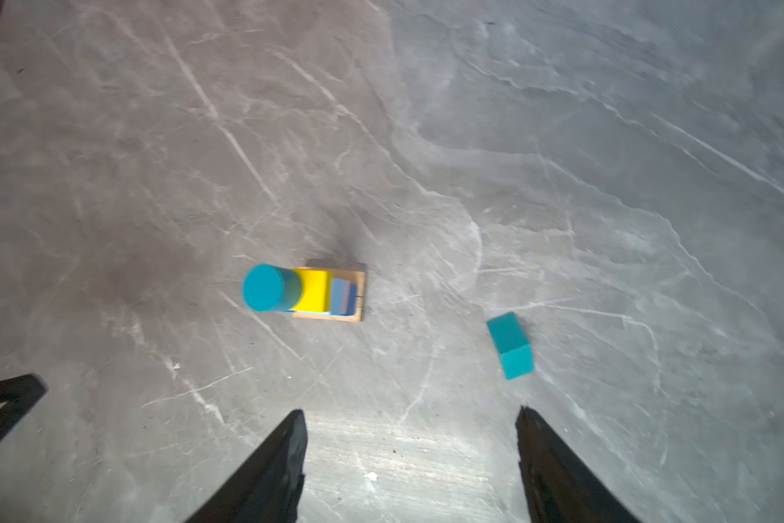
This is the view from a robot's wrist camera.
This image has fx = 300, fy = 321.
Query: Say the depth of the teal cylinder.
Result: roughly 7.8 inches
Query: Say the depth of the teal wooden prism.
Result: roughly 11.6 inches
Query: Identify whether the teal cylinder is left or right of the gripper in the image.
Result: left
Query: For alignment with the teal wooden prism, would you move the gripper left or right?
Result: right
